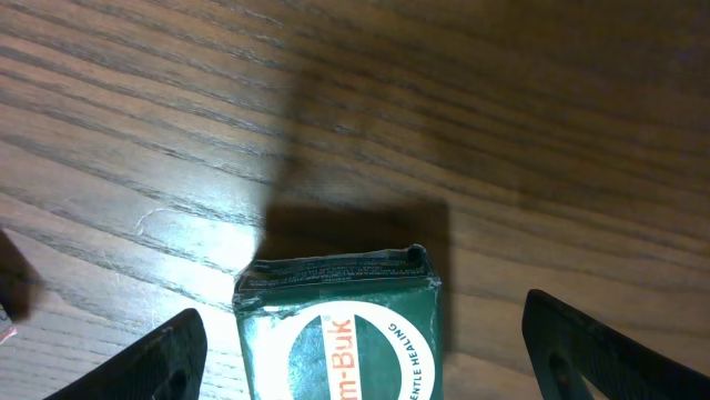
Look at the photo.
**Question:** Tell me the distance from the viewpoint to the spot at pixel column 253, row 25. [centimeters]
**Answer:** 10 cm or so.

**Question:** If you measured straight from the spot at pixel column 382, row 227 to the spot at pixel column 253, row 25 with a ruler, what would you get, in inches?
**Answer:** Estimated: 3 in.

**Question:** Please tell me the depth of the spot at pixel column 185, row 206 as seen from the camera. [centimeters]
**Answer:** 12 cm from the camera.

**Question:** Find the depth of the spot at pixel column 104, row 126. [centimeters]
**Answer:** About 11 cm from the camera.

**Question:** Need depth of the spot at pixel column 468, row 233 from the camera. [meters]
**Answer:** It's 0.13 m away.

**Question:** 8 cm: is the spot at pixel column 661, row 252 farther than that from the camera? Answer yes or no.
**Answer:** yes

